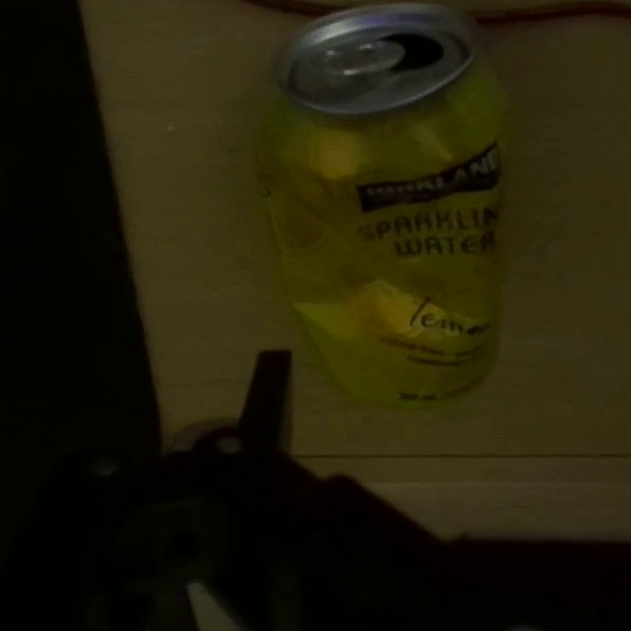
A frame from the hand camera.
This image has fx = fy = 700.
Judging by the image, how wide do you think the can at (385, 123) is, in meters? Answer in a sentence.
The width across the can at (385, 123) works out to 0.07 meters.

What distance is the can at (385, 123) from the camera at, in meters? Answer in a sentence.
Relative to the camera, the can at (385, 123) sits at a depth of 0.17 meters.

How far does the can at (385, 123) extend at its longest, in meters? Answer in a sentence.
Along its longest axis, the can at (385, 123) measures 0.12 meters.

